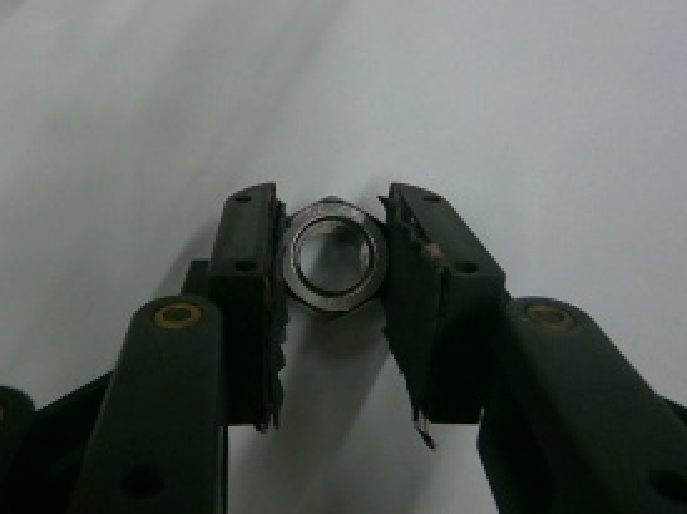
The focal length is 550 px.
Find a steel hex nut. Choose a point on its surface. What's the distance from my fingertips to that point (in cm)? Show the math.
Where the fingertips would meet: at (327, 249), depth ≈ 11.4 cm
Steel hex nut: at (332, 292), depth ≈ 9.5 cm
Forward = object depth − fingertip depth = 9.5 − 11.4 = -1.9 cm
Right of the fingertips ≈ -0.1 cm
Down from the fingertips ≈ 0.6 cm
Total distance = √(forward² + right² + down²) = √((-1.9)² + (-0.1)² + 0.6²) = 2.0 cm
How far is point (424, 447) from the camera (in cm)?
10.4
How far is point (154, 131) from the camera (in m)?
0.118
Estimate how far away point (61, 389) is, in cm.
10.6
